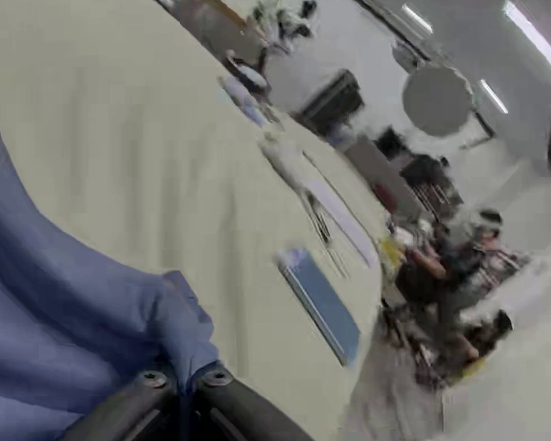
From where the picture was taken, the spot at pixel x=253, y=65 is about 412.6cm away.
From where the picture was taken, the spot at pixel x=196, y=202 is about 29.2cm away.
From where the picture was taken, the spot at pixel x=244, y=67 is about 370.9cm away.
